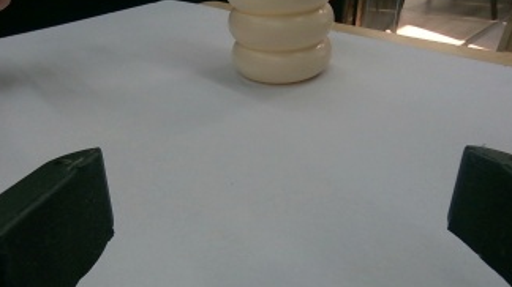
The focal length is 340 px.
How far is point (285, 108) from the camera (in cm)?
30.4
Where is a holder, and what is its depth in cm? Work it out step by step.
Location: (282, 27)
Endpoints: (229, 29), (329, 29)
Span in the image = 329 - 229 = 100 px
Real span ≈ 9.3 cm
Depth = focal length × real span / span in the image = 340 × 9.3 / 100 = 31.6 cm
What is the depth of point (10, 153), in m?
0.272
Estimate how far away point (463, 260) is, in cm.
16.8
